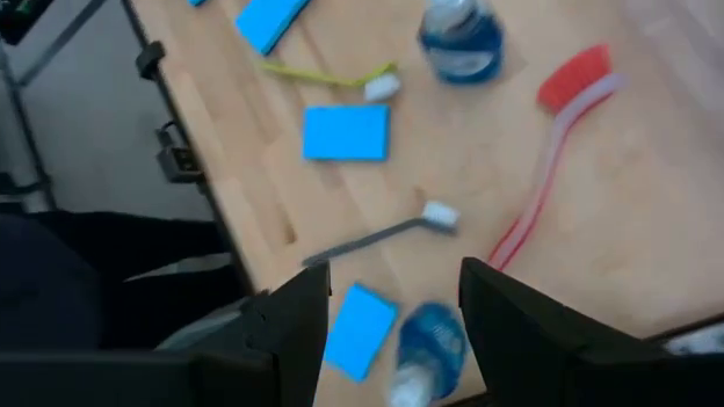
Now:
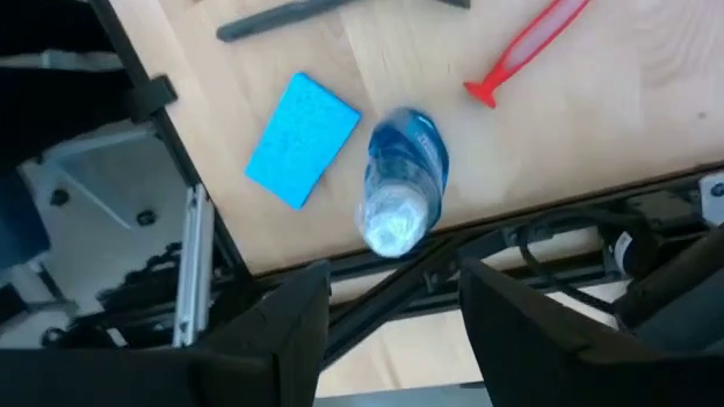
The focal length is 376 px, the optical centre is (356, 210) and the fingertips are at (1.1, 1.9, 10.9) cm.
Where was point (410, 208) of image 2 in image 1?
[418, 381]
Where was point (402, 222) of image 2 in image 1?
[413, 391]
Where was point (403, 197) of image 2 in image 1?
[413, 375]
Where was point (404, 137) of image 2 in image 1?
[418, 329]
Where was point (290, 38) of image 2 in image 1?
[348, 261]
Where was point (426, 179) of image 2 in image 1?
[432, 359]
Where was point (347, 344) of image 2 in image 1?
out of view
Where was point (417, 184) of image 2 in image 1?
[424, 364]
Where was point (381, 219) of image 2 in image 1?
[399, 390]
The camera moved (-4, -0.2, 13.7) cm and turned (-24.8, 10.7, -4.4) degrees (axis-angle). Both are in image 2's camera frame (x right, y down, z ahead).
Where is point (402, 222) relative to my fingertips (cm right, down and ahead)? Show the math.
Match in image 1: (413, 391)
Lens distortion: small
Without the rotation = (413, 391) rotated by (24.8, -10.7, 4.4) degrees = (333, 216)
Disparity in x = 333 - 402 = -69 px
Pixels from centre = 333 - 356 = -23 px
Depth = (focal length * move right - pixels from centre * move ahead) / disparity = (376 * (-4) - (-23) * 13.7) / (-69) = (-1504 - (-315.1)) / (-69) = -1188.9 / (-69) = 17.2 cm
Right of the camera = (x - centre x) * depth / focal length = (402 - 356) * 17.2 / 376 = 2.1 cm
Down from the camera = (y - centre y) * depth / focal length = (222 - 210) * 17.2 / 376 = 0.5 cm
Offset = (right, down, depth) - fingertips = (2.1, 0.5, 17.2) - (1.1, 1.9, 10.9) = (1.0, -1.4, 6.3) cm
Between the fingers? no
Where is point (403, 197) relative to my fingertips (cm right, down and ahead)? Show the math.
Match in image 1: (413, 375)
Lens distortion: small
Without the rotation = (413, 375) rotated by (24.8, -10.7, 4.4) degrees = (334, 203)
Disparity in x = 334 - 403 = -69 px
Pixels from centre = 334 - 356 = -22 px
Depth = (focal length * move right - pixels from centre * move ahead) / disparity = (376 * (-4) - (-22) * 13.7) / (-69) = (-1504 - (-301.4)) / (-69) = -1202.6 / (-69) = 17.4 cm
Right of the camera = (x - centre x) * depth / focal length = (403 - 356) * 17.4 / 376 = 2.2 cm
Down from the camera = (y - centre y) * depth / focal length = (197 - 210) * 17.4 / 376 = -0.6 cm
Offset = (right, down, depth) - fingertips = (2.2, -0.6, 17.4) - (1.1, 1.9, 10.9) = (1.1, -2.5, 6.5) cm
Between the fingers? no
